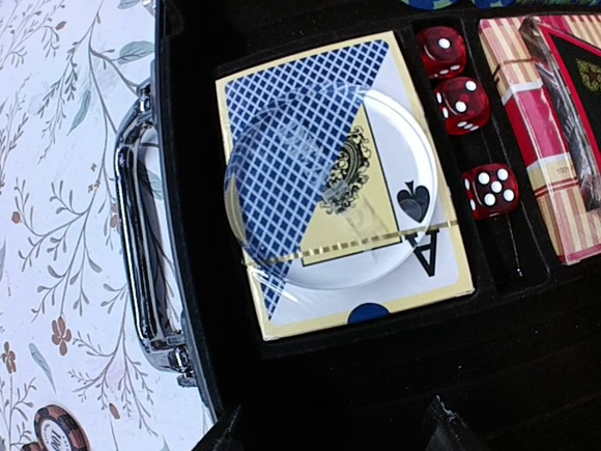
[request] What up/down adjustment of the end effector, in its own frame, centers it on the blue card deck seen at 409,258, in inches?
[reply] Go 1.6 inches up.
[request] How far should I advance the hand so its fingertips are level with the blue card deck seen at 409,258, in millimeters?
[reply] 23 millimeters in the pointing direction.
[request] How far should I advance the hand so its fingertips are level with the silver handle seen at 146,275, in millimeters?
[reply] 48 millimeters in the pointing direction.
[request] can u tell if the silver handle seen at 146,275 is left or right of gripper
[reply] I'm going with left.
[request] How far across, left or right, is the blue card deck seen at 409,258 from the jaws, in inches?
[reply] I'd say 0.8 inches to the right.
